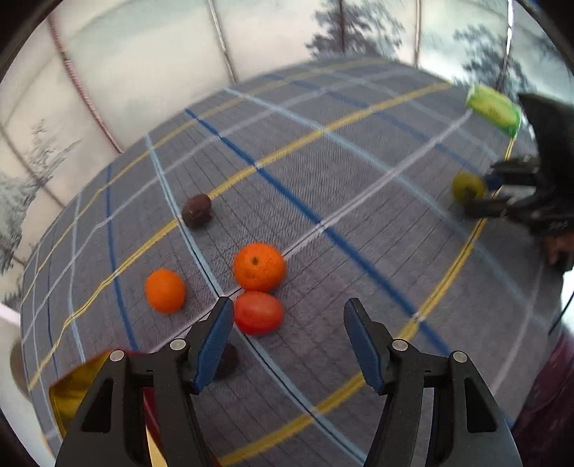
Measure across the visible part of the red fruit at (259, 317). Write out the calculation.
Actual size ≈ 2.9 cm
Endpoints: (259, 291), (259, 335)
Size in the image = 335 − 291 = 44 px
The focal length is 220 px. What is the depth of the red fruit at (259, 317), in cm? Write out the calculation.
Distance = focal length × actual size / size in the image = 220 × 2.9 / 44 = 14.5 cm
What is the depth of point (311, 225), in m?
0.190
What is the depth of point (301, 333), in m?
0.147
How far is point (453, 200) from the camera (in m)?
0.183
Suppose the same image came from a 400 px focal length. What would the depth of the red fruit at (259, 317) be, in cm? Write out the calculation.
Distance = focal length × actual size / size in the image = 400 × 2.9 / 44 = 26.4 cm
